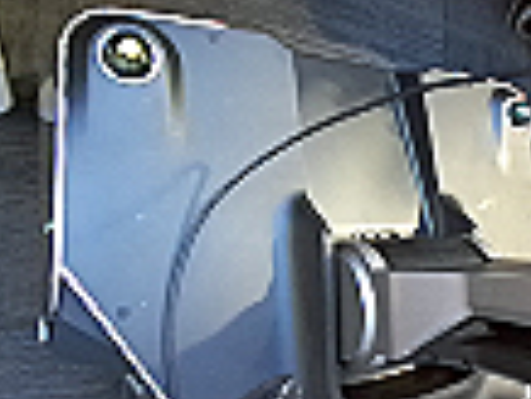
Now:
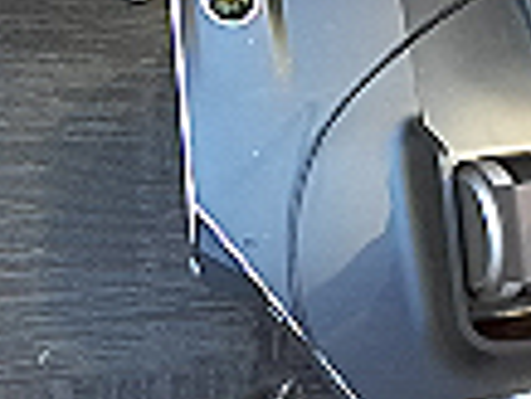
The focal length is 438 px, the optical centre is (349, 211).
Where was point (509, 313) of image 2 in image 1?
[371, 377]
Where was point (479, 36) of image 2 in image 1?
[358, 125]
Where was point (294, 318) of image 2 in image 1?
[167, 396]
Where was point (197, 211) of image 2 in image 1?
[62, 275]
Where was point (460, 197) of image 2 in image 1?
[339, 274]
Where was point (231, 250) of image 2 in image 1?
[100, 320]
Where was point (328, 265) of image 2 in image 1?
[207, 336]
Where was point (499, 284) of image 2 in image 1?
[369, 358]
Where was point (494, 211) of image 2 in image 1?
[372, 295]
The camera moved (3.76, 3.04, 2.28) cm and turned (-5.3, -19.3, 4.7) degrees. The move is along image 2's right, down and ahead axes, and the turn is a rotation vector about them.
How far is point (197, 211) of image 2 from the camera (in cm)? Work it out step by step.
Same point in image 1: (62, 275)
Lens distortion: small
Without the rotation = (62, 275) rotated by (5.3, 19.3, -4.7) degrees = (245, 242)
Parallax in x = 245 - 197 = 48 px
Pixels from centre = 245 - 349 = -104 px
Depth = (focal length · move right - pixels from centre · move ahead) / parallax = (438 · 3.76 - (-104) · 2.28) / 48 = (1646.88 - (-237.12)) / 48 = 1884 / 48 = 39.2 cm
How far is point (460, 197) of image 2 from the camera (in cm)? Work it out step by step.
Same point in image 1: (339, 274)
Lens distortion: small
Without the rotation = (339, 274) rotated by (5.3, 19.3, -4.7) degrees = (494, 229)
Parallax in x = 494 - 460 = 34 px
Pixels from centre = 494 - 349 = 145 px
Depth = (focal length · move right - pixels from centre · move ahead) / parallax = (438 · 3.76 - 145 · 2.28) / 34 = (1646.88 - 330.6) / 34 = 1316.28 / 34 = 38.7 cm
